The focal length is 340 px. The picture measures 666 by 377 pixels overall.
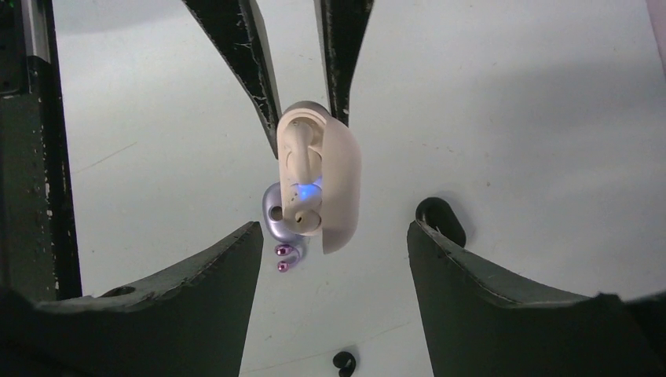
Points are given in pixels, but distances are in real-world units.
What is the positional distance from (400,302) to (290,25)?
0.34m

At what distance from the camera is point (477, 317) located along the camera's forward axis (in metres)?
0.08

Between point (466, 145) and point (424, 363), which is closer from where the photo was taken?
point (424, 363)

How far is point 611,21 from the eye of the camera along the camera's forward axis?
41.3 centimetres

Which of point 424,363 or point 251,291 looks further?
point 424,363

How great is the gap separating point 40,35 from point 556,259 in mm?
633

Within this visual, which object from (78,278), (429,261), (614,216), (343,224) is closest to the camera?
(429,261)

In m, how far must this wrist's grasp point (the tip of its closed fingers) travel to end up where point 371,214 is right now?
0.23

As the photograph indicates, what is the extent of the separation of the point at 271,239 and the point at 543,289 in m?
0.31

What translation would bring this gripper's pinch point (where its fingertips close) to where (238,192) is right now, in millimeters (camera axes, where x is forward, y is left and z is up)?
(219, 106, 14)

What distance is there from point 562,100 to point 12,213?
625mm

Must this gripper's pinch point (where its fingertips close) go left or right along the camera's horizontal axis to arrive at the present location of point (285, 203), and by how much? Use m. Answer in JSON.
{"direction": "left", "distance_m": 0.023}

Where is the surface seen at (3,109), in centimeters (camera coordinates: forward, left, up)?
(36.0, 35.7, 8.6)

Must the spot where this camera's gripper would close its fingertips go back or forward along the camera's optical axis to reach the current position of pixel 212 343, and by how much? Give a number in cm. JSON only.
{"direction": "back", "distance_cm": 6.0}

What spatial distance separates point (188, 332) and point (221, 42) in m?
0.09

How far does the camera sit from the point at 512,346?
6.2cm

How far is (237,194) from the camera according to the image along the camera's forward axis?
36.8cm

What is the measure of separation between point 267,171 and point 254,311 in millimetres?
150

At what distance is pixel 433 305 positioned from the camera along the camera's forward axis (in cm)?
11.2

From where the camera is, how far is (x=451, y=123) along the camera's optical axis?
1.278 ft

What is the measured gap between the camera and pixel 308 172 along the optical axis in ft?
0.47

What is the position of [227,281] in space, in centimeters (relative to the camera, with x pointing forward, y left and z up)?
(10.0, 3.2, -2.7)

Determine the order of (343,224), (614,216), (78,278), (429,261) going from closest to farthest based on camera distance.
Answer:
(429,261) → (343,224) → (78,278) → (614,216)

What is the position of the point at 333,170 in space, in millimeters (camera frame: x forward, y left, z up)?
(135, 1, 8)

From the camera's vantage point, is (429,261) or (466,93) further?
(466,93)

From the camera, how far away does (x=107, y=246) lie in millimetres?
356

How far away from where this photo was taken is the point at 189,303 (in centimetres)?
7.6
